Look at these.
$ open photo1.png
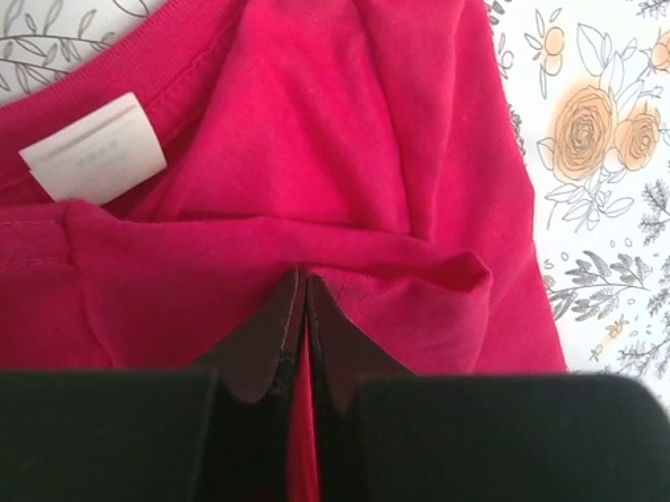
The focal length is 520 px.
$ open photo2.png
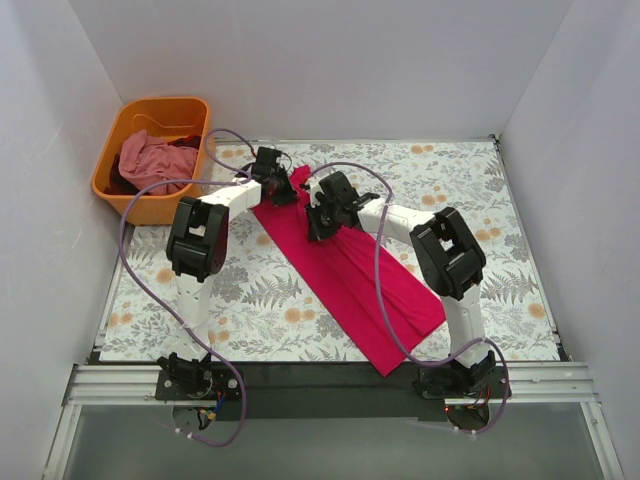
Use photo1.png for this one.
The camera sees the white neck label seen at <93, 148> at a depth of eleven centimetres.
